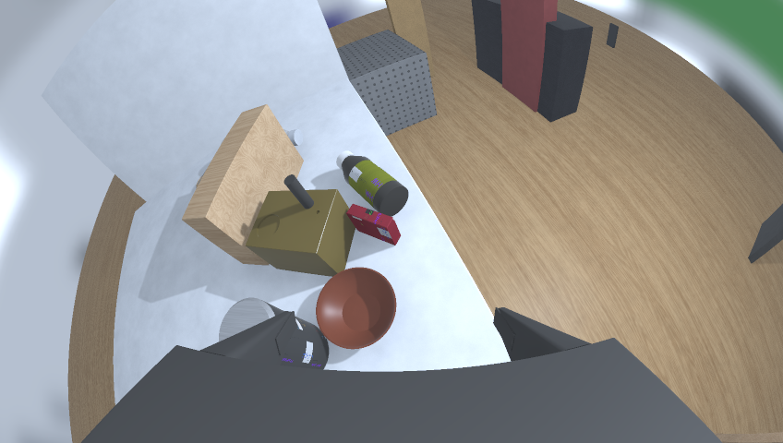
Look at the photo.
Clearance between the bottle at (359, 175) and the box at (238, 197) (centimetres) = 8.8
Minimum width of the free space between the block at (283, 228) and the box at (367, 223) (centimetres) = 0.5
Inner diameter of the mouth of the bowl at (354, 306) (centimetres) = 9.1
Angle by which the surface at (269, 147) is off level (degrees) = 90
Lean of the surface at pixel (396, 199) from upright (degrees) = 0
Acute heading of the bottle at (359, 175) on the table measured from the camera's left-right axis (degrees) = 51
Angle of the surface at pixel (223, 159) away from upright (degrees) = 90
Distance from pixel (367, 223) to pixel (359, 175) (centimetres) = 7.3
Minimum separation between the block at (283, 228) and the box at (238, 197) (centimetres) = 1.6
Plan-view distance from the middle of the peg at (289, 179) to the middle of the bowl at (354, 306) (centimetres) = 12.1
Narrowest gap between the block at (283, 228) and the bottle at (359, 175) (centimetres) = 2.5
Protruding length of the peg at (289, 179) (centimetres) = 4.7
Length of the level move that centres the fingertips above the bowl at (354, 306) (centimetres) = 9.1
